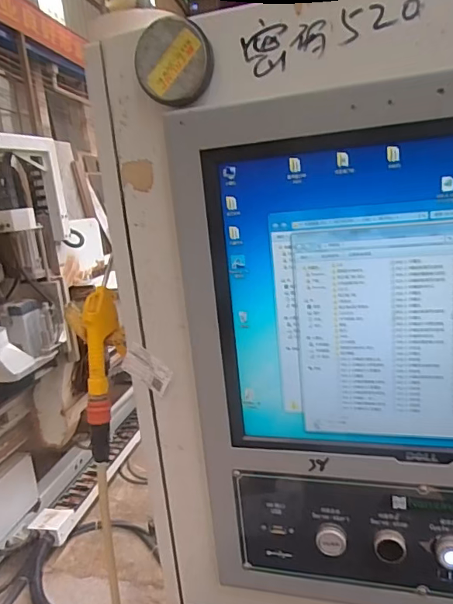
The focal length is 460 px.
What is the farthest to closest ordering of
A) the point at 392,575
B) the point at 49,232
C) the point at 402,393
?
the point at 49,232 > the point at 392,575 > the point at 402,393

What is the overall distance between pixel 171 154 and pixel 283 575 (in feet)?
1.476

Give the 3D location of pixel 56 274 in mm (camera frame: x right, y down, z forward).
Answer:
(-745, -121, 2005)

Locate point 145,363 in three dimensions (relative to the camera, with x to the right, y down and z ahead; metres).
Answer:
(-0.088, 0.067, 0.498)

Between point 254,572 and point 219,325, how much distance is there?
281 mm

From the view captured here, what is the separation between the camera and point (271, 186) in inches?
15.84

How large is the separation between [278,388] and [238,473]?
0.341ft

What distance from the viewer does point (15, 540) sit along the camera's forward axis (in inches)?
83.31

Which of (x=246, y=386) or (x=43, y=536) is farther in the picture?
(x=43, y=536)

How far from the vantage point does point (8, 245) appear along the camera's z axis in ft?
6.318

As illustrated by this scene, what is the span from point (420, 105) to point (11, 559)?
240.1 centimetres

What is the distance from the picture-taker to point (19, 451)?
2.182 metres

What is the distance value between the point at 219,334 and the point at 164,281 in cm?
8.0

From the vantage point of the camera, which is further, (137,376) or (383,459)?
(137,376)

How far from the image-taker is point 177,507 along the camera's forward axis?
1.769 ft

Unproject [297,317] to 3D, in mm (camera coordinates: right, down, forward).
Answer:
(66, 15, 428)

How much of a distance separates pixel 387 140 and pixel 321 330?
0.171 m

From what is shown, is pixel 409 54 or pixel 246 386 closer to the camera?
pixel 409 54

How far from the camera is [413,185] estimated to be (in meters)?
0.369

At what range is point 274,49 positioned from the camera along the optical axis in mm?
378

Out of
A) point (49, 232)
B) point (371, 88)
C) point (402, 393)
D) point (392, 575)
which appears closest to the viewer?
point (371, 88)

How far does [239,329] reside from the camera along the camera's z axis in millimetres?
445

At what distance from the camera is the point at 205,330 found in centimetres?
44.6
